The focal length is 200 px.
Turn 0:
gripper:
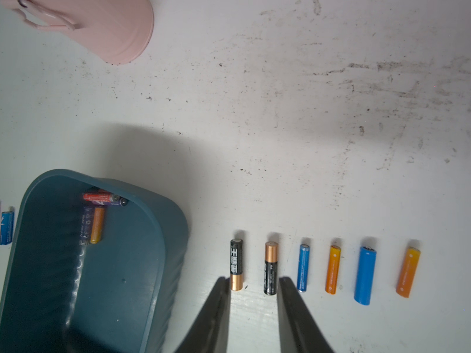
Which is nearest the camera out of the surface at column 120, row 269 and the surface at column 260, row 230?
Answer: surface at column 260, row 230
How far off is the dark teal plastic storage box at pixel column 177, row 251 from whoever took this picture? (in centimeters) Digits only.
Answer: 20.0
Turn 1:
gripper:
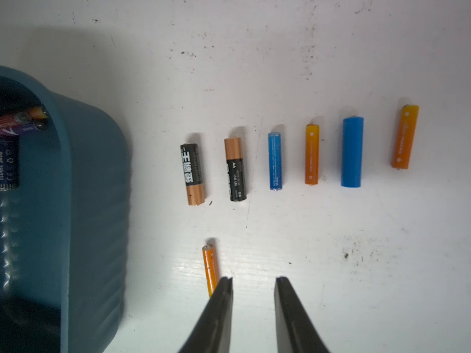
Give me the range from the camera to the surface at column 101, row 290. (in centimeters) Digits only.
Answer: 16.5
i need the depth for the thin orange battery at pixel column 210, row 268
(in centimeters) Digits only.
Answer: 17.7
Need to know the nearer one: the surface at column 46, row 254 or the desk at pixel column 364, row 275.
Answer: desk at pixel column 364, row 275
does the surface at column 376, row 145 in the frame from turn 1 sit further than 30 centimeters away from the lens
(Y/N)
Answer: N
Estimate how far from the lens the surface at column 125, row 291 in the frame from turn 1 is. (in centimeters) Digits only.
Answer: 20.6
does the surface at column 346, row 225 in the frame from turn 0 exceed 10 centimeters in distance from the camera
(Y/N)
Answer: Y
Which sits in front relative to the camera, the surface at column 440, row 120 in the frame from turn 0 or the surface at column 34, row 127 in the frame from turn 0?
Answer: surface at column 440, row 120 in the frame from turn 0
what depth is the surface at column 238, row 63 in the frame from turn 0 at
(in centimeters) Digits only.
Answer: 22.3
